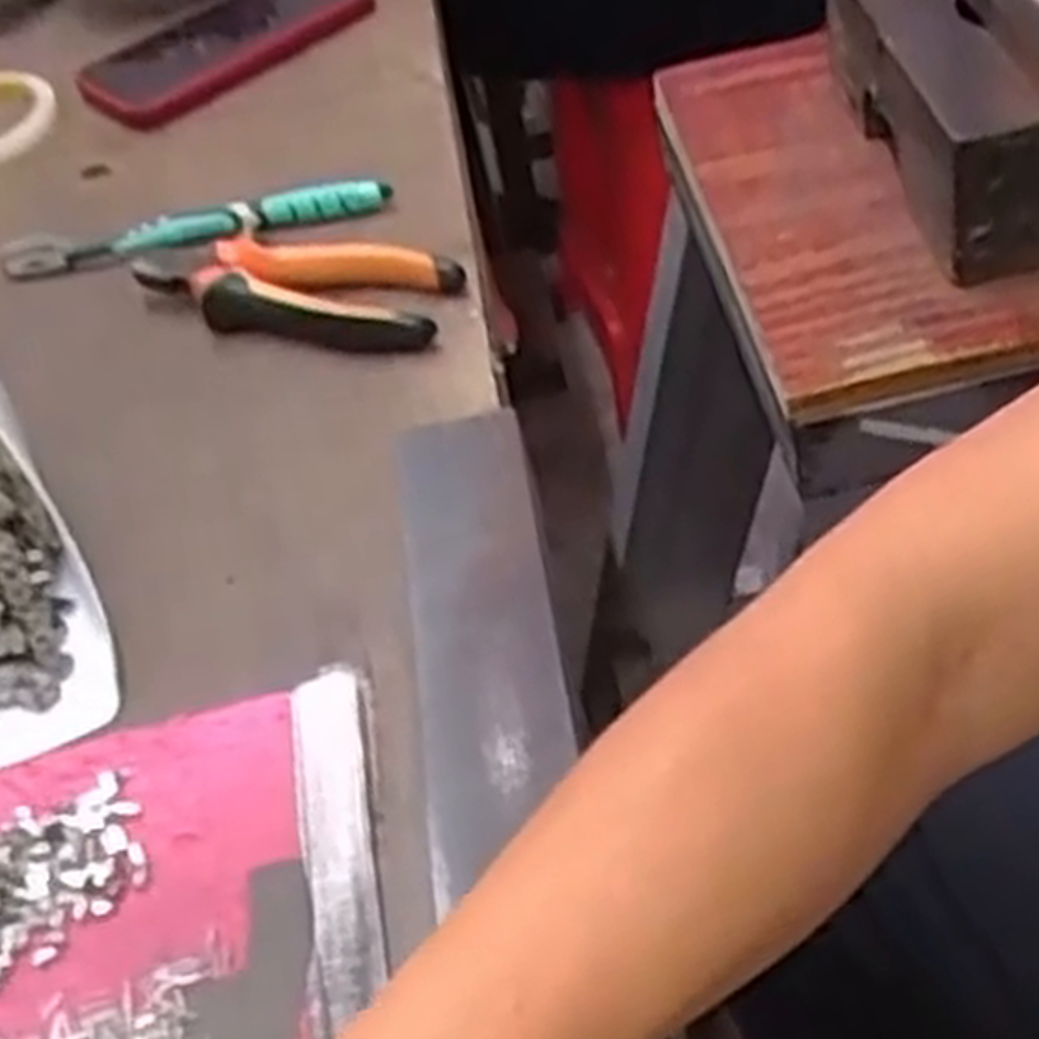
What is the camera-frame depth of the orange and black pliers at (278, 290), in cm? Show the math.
Opposite edges: (131, 275), (466, 288)
Actual span parallel to the image plane ~ 15.3 cm
Span in the image = sqrt((466 - 131)**2 + (288 - 275)**2) = 335 px
Focal length ~ 1470 px
Distance = focal length * actual span / span in the image = 1470 * 15.3 / 335 = 67.1 cm
